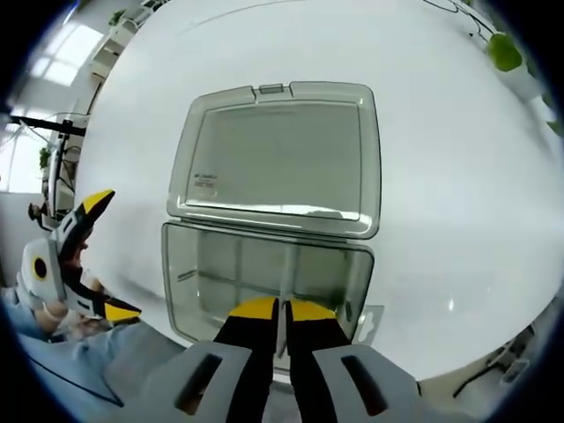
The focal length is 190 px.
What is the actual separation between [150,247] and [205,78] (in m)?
0.234

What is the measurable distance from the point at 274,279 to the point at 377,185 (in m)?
0.115

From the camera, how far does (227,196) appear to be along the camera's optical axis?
0.140m

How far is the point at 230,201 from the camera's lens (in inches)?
5.49

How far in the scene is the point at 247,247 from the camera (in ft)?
0.546

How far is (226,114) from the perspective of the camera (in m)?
0.143

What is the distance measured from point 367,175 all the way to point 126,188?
321mm

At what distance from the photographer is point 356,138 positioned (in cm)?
11.9

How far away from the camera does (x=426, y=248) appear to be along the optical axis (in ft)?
0.421

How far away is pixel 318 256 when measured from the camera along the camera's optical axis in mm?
151

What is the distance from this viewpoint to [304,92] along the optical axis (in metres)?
0.124

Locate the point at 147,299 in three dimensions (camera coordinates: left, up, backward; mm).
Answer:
(208, -128, -212)

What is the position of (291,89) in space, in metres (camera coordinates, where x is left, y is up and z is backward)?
(-0.007, 0.101, -0.125)

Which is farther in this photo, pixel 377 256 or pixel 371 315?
pixel 377 256

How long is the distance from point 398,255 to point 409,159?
84 mm

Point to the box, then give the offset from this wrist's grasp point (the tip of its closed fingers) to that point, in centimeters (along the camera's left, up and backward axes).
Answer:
[264,265], offset (2.0, 1.7, -3.7)

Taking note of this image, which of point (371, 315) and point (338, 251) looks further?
point (338, 251)
